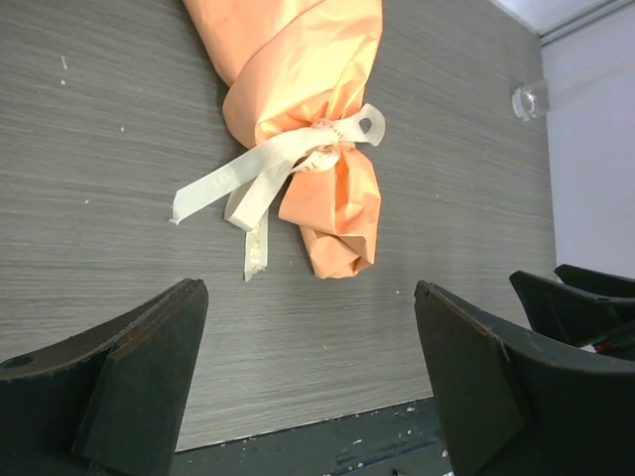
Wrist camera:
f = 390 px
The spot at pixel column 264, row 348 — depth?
40 cm

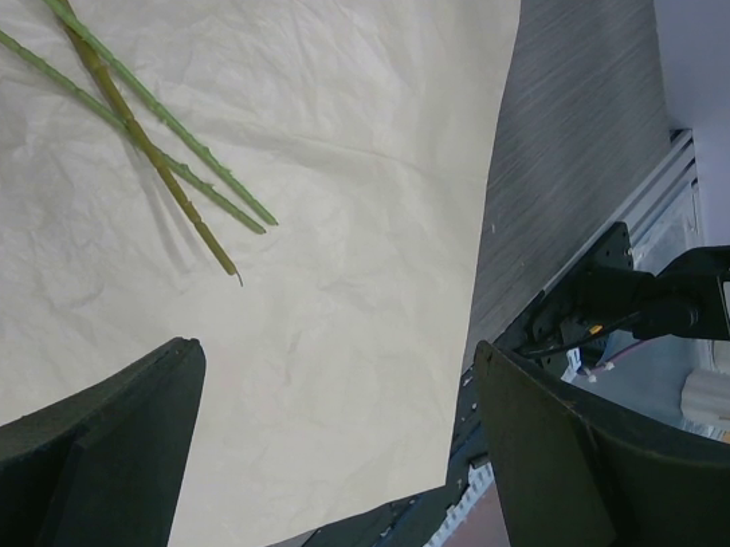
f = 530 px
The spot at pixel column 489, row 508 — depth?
52 cm

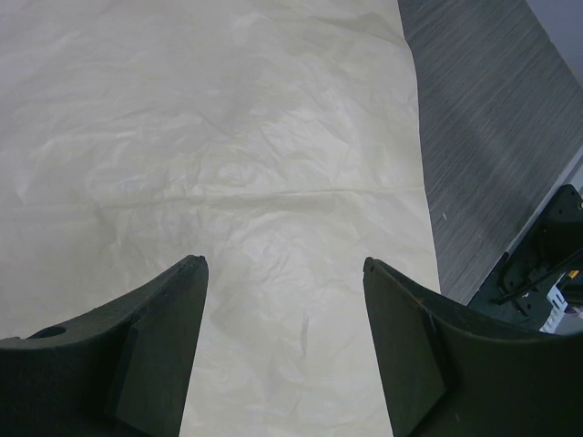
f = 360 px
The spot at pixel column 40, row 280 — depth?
28 cm

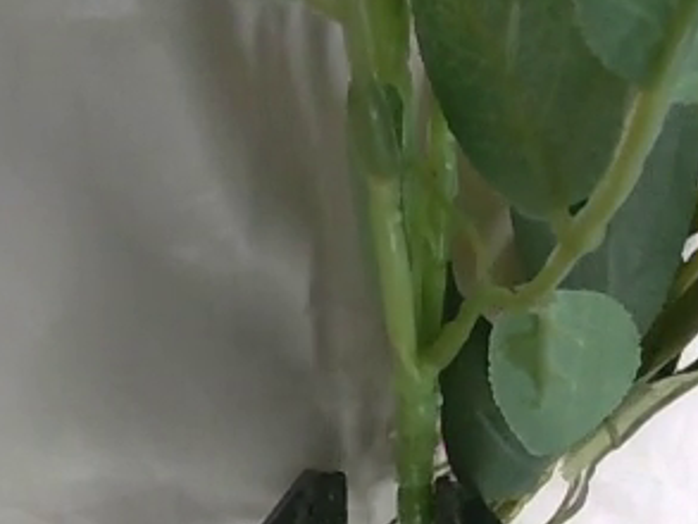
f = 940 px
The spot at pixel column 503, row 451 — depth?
12 cm

